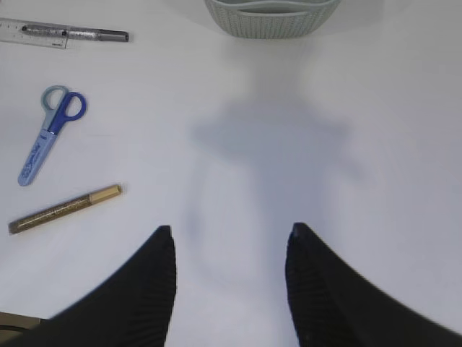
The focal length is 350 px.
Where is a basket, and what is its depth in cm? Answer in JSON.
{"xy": [270, 18], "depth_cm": 35.2}
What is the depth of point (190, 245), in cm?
39.6
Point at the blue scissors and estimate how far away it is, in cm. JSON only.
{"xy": [50, 133], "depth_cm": 41.4}
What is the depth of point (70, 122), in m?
0.423
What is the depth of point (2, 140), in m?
0.424
